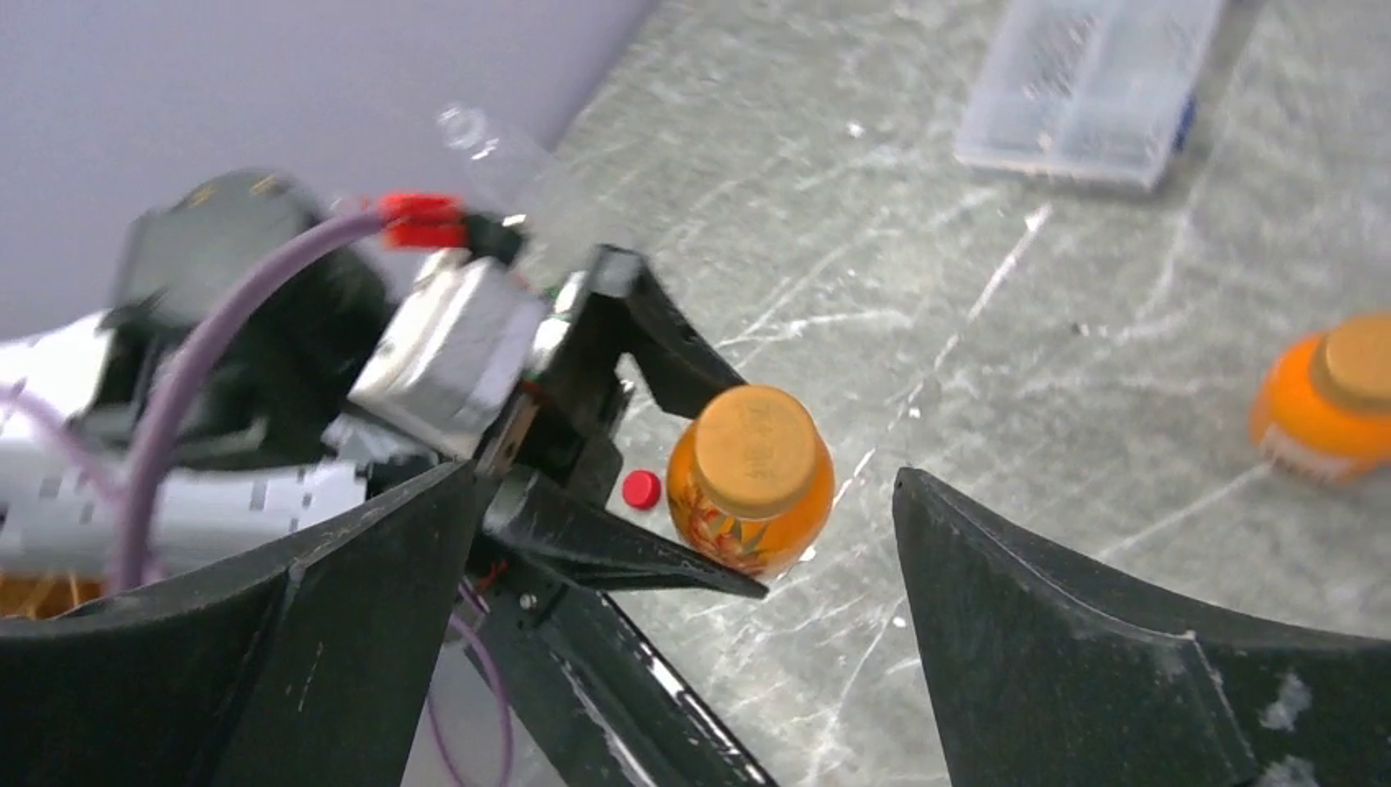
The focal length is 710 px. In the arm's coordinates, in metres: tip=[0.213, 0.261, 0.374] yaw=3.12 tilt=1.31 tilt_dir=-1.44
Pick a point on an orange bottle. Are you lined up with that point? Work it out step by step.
Orange bottle: at (750, 471)
Spot straight below the gripper: (981, 622)
Gap right in the image ≈ -0.014 m
Gap up in the image ≈ 0.021 m
Image right, in the arm's axes = (cos(yaw), sin(yaw)) = (cos(3.12), sin(3.12)) = (-1.000, 0.022)
Image up, in the arm's axes = (-sin(yaw), cos(yaw)) = (-0.022, -1.000)
Move = gap right × image right + gap up × image up = -0.014 × (-1.000, 0.022) + 0.021 × (-0.022, -1.000) = (0.014, -0.021) m
Goal = tip + move = (0.213, 0.261) + (0.014, -0.021) = (0.227, 0.240) m
Distance to move = √(0.014² + (-0.021)²) = 0.025 m
Lined up (within 0.02 m)? 0.025 ≥ 0.02, so no
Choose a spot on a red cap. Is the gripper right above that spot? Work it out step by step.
Red cap: at (640, 484)
Spot straight below the gripper: (981, 622)
Gap right in the image ≈ -0.247 m
Gap up in the image ≈ 0.115 m
Image right, in the arm's axes = (cos(yaw), sin(yaw)) = (cos(3.12), sin(3.12)) = (-1.000, 0.022)
Image up, in the arm's axes = (-sin(yaw), cos(yaw)) = (-0.022, -1.000)
Move = gap right × image right + gap up × image up = -0.247 × (-1.000, 0.022) + 0.115 × (-0.022, -1.000) = (0.244, -0.120) m
Goal = tip + move = (0.213, 0.261) + (0.244, -0.120) = (0.457, 0.141) m
Distance to move = √(0.244² + (-0.120)²) = 0.272 m
Lined up (within 0.02 m)? 0.272 ≥ 0.02, so no
